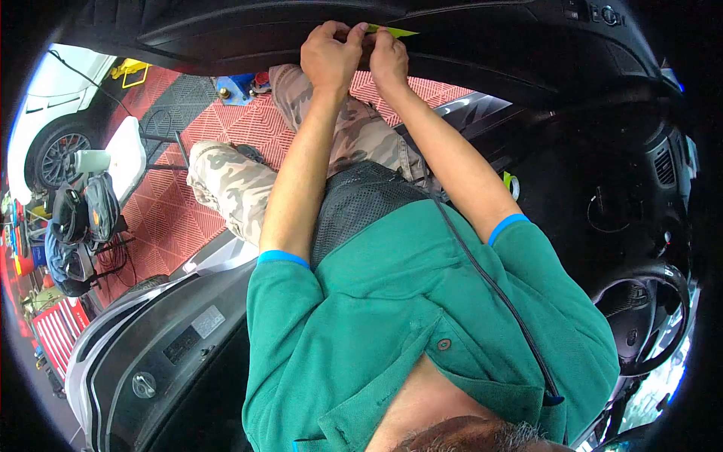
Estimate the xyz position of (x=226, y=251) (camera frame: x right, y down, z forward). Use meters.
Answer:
(-0.436, 0.069, 0.698)

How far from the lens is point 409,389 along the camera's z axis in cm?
15.4

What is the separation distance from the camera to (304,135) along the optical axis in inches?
11.46

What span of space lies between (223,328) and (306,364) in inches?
13.71

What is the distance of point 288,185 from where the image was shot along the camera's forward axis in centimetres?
28.9

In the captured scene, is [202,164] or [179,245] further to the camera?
[179,245]

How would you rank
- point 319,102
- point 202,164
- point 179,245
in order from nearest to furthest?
point 319,102, point 202,164, point 179,245

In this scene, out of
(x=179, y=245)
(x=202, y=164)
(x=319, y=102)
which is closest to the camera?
(x=319, y=102)

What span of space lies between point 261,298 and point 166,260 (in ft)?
4.15

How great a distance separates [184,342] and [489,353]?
508mm

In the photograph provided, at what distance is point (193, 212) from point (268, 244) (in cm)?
99.0

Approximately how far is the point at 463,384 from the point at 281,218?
26.8 cm

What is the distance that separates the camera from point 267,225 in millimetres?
290

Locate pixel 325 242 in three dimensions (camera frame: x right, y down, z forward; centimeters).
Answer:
(-4.0, 1.5, 31.2)

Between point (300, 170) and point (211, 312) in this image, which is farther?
point (211, 312)

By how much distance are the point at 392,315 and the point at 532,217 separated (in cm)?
81.0

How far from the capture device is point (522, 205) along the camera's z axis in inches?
26.64

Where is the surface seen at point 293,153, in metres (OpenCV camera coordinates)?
(-0.082, -0.105, 0.292)

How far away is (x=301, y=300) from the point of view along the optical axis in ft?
0.81

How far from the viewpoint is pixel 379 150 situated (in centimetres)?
38.8

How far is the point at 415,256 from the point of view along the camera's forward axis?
0.27 m

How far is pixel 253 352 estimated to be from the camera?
0.22m
